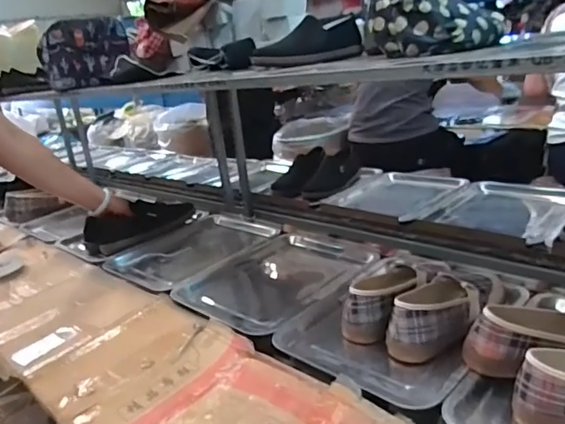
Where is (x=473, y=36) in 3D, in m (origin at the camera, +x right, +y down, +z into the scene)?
(0.318, -0.292, 0.847)

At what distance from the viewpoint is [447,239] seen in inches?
44.42

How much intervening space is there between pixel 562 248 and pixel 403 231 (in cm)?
33.2

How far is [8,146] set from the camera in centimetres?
107.3

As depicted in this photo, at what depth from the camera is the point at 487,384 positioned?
2.091 ft

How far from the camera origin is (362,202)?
4.658 feet

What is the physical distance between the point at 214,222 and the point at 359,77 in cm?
76.4

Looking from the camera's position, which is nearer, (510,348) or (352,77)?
(510,348)

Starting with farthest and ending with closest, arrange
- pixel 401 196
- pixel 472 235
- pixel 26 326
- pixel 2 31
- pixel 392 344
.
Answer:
1. pixel 2 31
2. pixel 401 196
3. pixel 472 235
4. pixel 26 326
5. pixel 392 344

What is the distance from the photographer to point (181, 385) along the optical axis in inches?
28.31

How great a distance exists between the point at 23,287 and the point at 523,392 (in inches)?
40.08

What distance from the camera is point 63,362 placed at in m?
0.81

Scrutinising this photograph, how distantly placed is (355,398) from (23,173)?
35.22 inches

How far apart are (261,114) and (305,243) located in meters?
1.89

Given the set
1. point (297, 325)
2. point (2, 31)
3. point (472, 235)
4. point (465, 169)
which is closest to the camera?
point (297, 325)

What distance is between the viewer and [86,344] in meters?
0.85

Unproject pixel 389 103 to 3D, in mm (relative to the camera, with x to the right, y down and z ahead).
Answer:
(460, -466, 2168)

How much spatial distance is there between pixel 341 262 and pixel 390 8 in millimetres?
497

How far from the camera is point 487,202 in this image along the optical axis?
4.314 feet

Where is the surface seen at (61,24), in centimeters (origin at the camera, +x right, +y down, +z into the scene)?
(-63.7, -53.8, 140.0)

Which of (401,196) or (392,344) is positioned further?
(401,196)

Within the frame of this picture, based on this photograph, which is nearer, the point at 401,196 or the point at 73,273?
the point at 73,273

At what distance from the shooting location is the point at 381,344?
0.75 m
